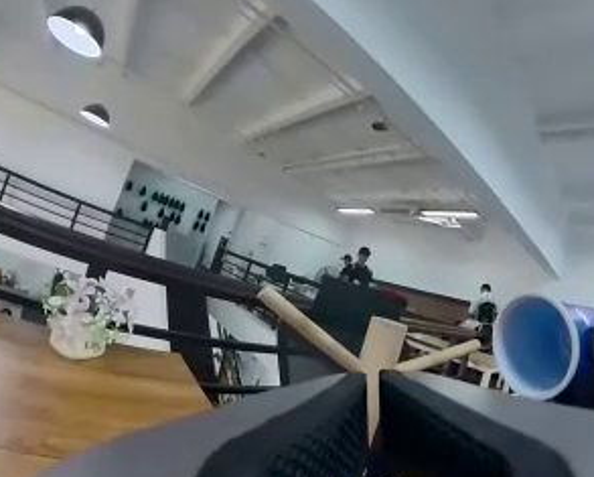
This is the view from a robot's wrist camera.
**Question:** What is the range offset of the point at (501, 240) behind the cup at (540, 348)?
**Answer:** 4.51 m

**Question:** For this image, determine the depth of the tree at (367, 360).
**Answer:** 0.16 m

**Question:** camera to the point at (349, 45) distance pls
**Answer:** 1.25 m

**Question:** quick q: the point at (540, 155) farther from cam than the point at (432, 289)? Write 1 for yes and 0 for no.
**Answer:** 0

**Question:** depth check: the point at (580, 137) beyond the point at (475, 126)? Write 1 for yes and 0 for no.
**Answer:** 1

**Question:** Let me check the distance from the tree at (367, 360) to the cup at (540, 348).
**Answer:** 0.13 m

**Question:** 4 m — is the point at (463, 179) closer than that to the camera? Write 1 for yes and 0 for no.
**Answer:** 1

